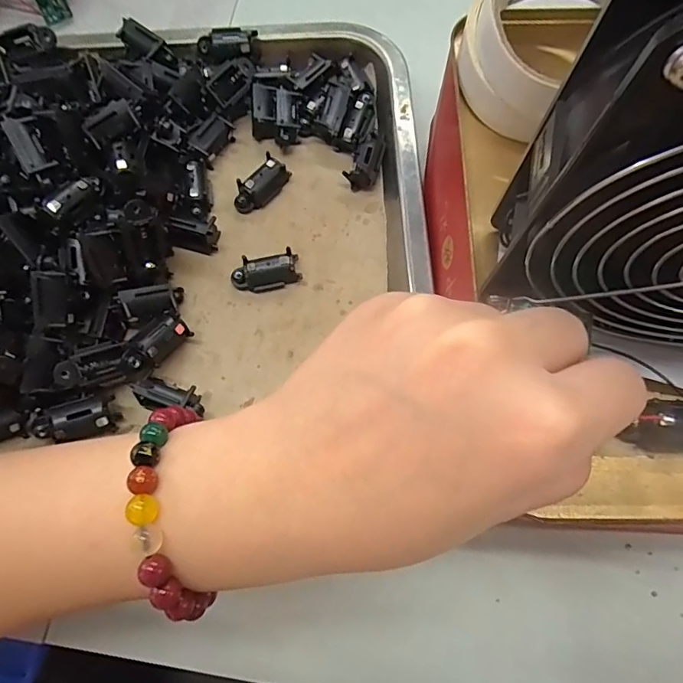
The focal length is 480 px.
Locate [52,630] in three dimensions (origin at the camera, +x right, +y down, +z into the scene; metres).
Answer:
(-0.128, 0.128, 0.212)

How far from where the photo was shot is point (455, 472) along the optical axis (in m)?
0.108

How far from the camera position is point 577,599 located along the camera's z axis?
21.8cm

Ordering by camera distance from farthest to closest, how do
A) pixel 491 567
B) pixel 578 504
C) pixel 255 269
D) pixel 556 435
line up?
pixel 255 269 → pixel 491 567 → pixel 578 504 → pixel 556 435

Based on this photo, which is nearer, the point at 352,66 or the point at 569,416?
the point at 569,416

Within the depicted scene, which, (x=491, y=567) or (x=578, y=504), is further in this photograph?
(x=491, y=567)

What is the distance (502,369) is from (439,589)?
0.507 ft

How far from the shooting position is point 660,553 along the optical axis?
219 millimetres

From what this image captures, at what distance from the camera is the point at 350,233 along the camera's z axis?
0.272 meters

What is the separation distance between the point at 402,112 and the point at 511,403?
0.734 ft

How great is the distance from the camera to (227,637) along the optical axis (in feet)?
0.690

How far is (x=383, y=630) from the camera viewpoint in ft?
0.695

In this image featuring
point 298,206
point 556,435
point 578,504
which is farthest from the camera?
point 298,206

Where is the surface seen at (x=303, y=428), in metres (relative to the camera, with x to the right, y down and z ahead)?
(-0.010, 0.023, 0.125)

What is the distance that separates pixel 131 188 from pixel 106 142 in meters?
0.032

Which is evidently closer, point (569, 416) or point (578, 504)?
point (569, 416)

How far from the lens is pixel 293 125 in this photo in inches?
10.92

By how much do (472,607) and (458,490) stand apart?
0.138m

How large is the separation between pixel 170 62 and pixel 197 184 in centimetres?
8.0

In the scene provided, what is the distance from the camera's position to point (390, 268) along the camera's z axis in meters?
0.258

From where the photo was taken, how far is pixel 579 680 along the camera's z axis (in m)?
0.208

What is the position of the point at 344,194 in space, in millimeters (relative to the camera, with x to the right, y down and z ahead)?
(2, -86, 279)

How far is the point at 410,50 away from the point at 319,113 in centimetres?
6.8
